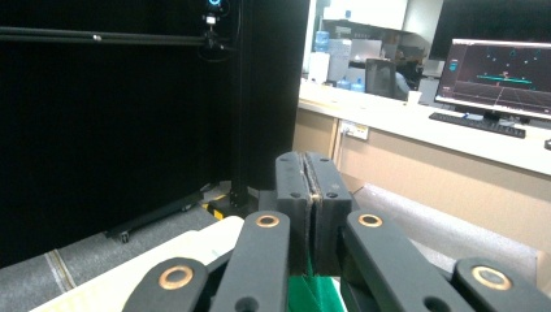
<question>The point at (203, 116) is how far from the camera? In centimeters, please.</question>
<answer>159.8 cm from the camera.</answer>
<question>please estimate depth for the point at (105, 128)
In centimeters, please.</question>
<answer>That's 123.1 cm.</answer>
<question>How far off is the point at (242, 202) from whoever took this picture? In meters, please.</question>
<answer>The depth is 1.882 m.</answer>
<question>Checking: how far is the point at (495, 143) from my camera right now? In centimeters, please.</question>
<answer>I'd estimate 130.5 cm.</answer>
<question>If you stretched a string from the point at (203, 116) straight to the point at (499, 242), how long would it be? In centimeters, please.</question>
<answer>Around 204.2 cm.</answer>
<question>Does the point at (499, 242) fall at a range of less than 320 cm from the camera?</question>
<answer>yep</answer>
